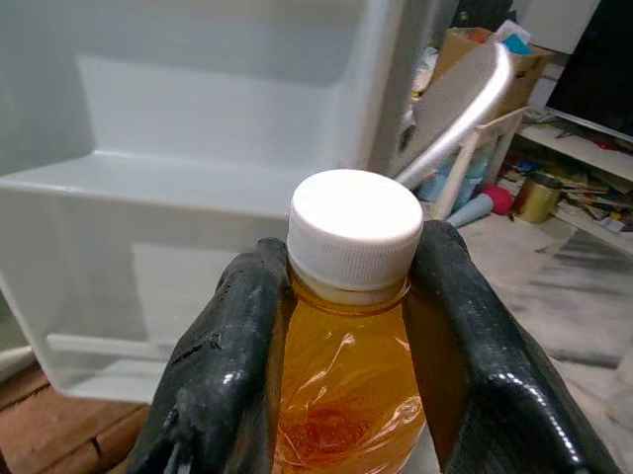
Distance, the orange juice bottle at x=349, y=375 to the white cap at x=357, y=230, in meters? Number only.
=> 0.045
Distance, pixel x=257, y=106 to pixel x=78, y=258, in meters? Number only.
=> 0.298
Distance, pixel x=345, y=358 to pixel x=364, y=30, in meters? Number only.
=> 0.281
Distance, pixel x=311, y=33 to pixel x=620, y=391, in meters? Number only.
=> 1.195
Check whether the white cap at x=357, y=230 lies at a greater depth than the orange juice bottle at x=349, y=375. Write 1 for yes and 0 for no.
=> 0
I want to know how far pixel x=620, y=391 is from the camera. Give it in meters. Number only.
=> 1.019
